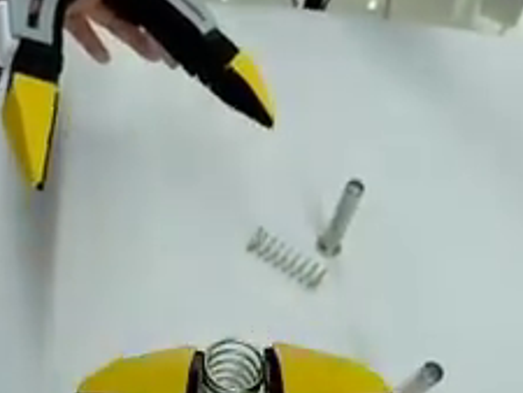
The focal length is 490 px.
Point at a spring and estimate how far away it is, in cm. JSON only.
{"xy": [268, 247], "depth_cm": 30.6}
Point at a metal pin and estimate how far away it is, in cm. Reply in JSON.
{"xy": [328, 243], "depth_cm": 30.7}
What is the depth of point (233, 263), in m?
0.296
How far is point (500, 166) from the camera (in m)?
0.423
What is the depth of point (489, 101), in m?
0.525
